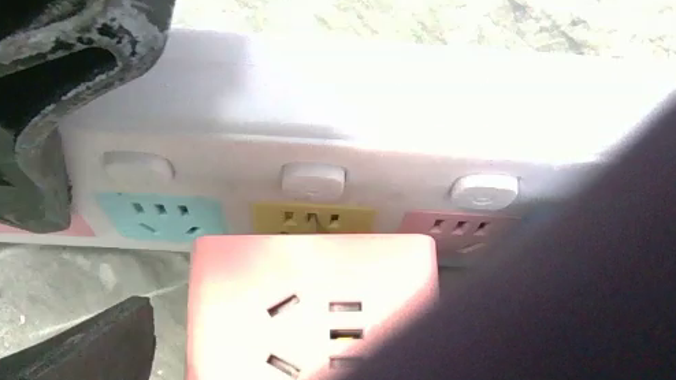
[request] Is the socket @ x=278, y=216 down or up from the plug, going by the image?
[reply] up
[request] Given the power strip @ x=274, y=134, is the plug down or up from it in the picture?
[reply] down
